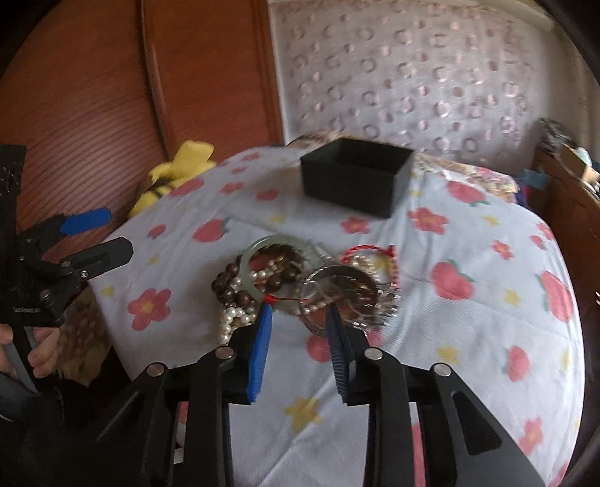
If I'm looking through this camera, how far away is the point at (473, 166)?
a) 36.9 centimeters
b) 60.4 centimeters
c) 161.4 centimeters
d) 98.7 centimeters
d)
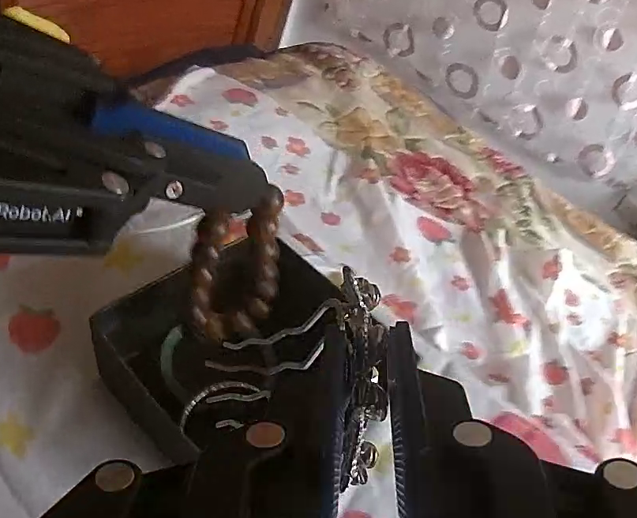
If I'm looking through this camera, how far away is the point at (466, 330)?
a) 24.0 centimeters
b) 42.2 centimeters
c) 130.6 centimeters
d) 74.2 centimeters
d)
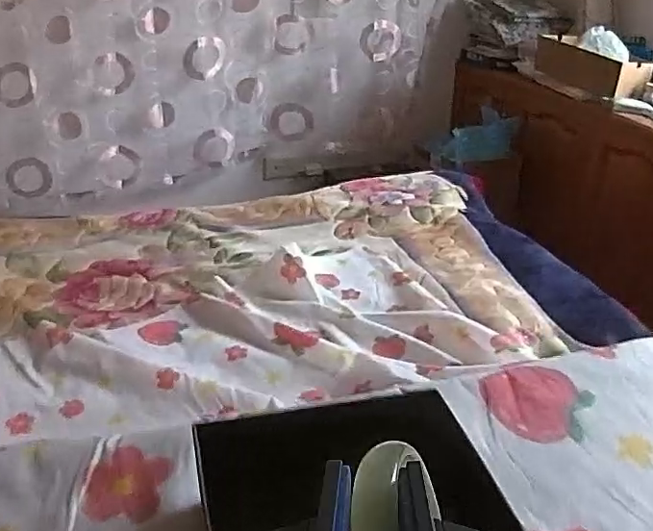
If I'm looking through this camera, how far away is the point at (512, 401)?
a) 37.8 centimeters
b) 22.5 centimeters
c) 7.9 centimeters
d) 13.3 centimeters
a)
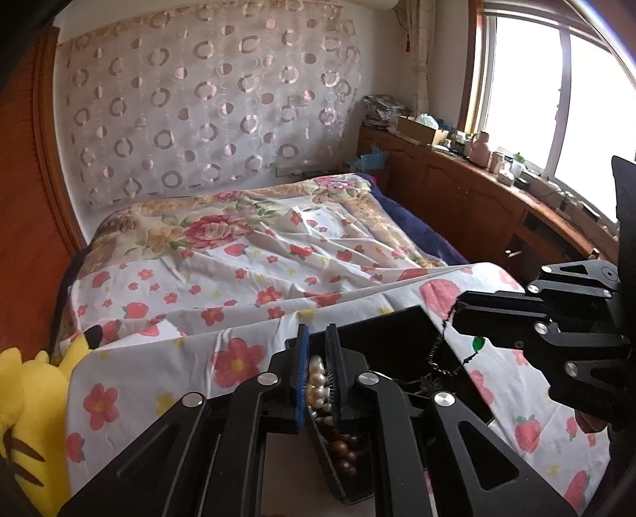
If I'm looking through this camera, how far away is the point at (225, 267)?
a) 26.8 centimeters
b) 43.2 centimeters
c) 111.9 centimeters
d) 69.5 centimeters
d)
